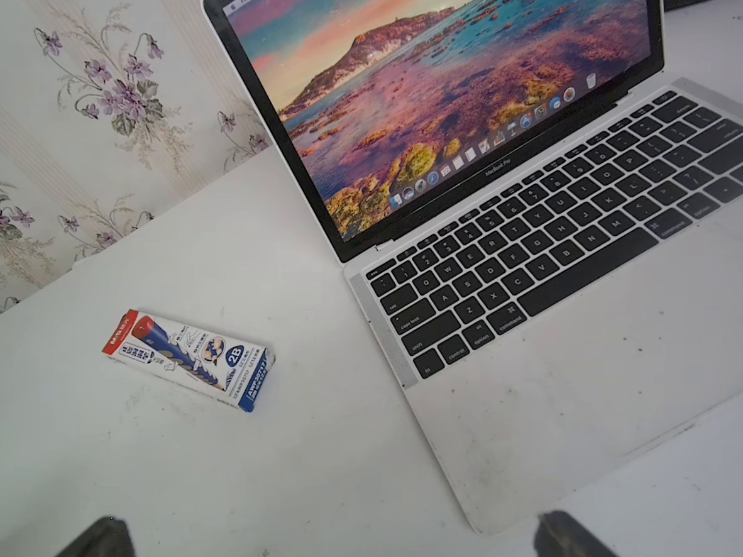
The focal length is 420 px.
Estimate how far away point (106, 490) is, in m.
0.347
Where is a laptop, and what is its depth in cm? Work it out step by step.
Pixel: (536, 187)
Edge pixels: (339, 260), (687, 79)
Apparent size = sqrt((687 - 339)^2 + (260 - 79)^2) = 392 px
Real size: about 30.3 cm
Distance from the camera = focal length * real size / apparent size = 420 * 30.3 / 392 = 32.5 cm
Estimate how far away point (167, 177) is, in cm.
54.1
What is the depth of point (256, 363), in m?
0.337
